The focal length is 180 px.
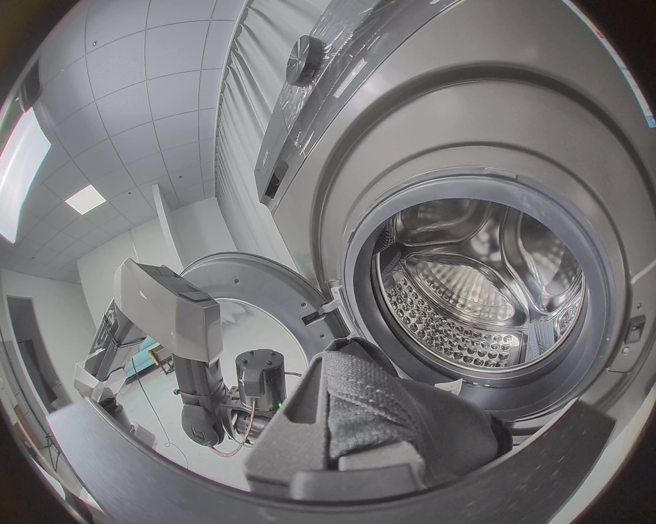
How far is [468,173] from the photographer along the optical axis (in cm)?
9.6

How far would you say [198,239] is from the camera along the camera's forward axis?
339.7cm

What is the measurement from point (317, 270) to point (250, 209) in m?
2.017

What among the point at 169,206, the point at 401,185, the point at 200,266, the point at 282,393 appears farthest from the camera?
the point at 169,206

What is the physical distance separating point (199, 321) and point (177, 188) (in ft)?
13.518

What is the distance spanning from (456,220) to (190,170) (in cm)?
385.4

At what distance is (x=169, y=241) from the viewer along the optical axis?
2681 mm

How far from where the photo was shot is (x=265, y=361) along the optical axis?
176 mm

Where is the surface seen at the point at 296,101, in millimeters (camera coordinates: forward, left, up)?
(167, 40, 194)

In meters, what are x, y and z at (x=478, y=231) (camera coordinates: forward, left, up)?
(0.317, -0.328, 0.065)

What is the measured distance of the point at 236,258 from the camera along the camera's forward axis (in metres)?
0.310

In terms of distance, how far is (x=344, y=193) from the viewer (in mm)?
206

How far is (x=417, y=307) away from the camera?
0.479 meters

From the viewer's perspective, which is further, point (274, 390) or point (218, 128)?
point (218, 128)

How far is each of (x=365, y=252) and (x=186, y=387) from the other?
0.282m

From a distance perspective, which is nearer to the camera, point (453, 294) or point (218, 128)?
point (453, 294)

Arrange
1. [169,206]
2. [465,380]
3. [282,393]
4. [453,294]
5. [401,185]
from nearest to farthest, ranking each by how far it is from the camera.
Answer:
[401,185] < [282,393] < [465,380] < [453,294] < [169,206]

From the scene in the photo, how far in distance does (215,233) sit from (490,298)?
443.0 centimetres

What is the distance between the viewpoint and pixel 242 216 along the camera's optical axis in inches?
95.98

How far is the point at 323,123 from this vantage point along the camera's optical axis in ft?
0.529

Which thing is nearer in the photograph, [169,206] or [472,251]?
[472,251]

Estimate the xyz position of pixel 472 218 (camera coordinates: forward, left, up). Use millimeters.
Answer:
(318, -312, 94)

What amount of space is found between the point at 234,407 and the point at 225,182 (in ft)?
11.034
